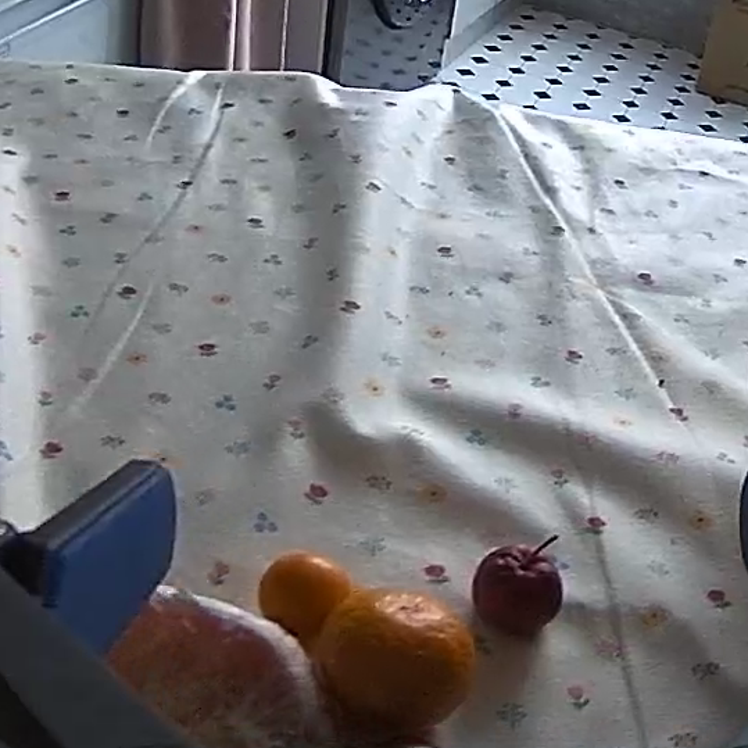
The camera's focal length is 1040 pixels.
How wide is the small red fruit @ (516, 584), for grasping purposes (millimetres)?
26 mm

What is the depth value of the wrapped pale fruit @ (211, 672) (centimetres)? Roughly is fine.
23 cm

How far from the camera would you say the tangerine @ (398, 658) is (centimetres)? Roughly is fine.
23 cm

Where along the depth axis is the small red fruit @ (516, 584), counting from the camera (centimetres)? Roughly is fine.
27 cm

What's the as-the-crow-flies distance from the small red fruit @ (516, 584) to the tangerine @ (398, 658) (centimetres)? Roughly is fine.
5 cm

